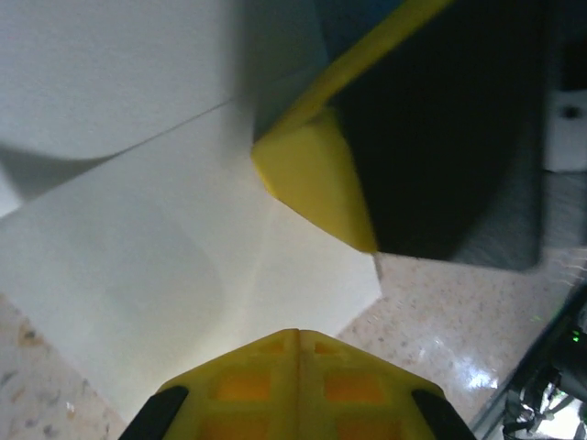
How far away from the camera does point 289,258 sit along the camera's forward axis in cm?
11.6

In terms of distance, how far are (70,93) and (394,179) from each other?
65 mm

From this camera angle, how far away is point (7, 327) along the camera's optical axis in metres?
0.072

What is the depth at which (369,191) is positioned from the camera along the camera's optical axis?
2.75 inches

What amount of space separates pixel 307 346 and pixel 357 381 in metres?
0.013

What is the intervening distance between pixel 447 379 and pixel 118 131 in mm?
228

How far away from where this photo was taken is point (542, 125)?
5.7cm

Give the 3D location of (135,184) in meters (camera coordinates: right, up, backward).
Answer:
(-0.036, 0.008, -0.081)

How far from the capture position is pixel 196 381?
66 millimetres

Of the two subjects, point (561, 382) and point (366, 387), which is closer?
point (366, 387)

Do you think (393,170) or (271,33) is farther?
(271,33)

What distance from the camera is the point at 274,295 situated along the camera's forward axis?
0.378ft

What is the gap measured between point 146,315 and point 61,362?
20 millimetres

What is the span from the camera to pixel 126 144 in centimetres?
7.8

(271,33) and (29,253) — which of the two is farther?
(271,33)

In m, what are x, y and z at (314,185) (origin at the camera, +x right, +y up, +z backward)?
(0.005, 0.007, -0.078)

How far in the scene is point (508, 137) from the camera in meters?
0.058

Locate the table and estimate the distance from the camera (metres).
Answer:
[440,303], 0.190 metres
